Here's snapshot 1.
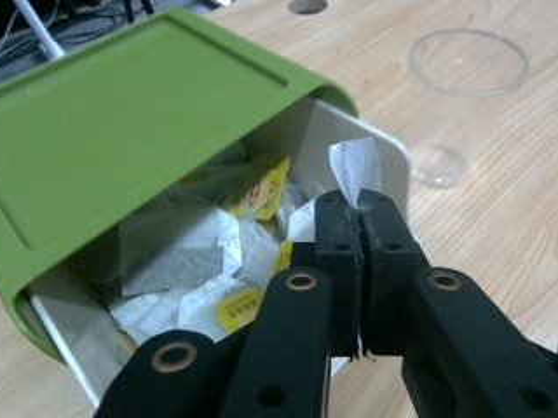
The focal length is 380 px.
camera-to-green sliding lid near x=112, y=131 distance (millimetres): 168
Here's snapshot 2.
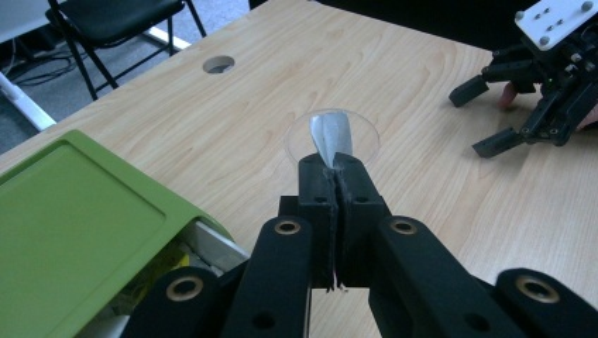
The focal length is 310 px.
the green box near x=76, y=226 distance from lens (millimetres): 157
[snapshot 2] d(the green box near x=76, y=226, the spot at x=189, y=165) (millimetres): 194
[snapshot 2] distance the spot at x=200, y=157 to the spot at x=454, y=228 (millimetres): 276
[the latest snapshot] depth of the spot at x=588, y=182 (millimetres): 299
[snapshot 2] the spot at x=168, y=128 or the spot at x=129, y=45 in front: spot at x=168, y=128
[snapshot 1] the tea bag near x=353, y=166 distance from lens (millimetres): 122
